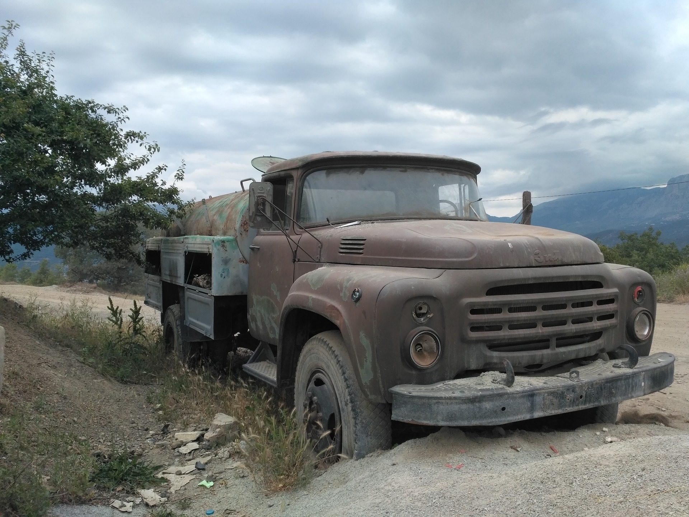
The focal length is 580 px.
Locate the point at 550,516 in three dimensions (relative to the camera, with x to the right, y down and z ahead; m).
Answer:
(0.90, 1.12, 2.53)

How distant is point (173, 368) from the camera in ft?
23.1

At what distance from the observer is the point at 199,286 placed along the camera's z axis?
6.32 meters

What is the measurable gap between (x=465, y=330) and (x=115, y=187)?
656cm

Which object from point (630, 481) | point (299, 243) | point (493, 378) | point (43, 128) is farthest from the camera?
point (43, 128)

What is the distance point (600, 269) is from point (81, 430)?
417cm

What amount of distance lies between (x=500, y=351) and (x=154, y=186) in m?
6.66

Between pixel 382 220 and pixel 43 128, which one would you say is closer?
pixel 382 220

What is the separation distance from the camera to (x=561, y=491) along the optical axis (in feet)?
8.82

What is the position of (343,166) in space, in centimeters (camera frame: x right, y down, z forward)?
(-1, -75, 470)

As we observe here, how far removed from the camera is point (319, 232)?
14.8 feet

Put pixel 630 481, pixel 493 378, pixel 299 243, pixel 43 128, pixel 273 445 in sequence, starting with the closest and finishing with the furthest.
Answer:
pixel 630 481, pixel 493 378, pixel 273 445, pixel 299 243, pixel 43 128

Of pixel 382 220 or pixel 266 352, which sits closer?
pixel 382 220

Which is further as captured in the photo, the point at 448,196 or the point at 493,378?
the point at 448,196

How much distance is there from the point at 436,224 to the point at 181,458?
267cm

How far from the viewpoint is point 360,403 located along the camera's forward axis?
3.40 meters

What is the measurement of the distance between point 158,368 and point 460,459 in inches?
196

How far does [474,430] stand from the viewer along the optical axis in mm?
3594

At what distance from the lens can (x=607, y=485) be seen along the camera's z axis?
2701mm

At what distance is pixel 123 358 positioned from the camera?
7398 mm

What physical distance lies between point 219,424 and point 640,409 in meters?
3.70

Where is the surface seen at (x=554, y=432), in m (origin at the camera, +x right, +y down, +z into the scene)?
(1.30, 1.07, 3.59)

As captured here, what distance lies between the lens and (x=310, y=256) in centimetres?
447
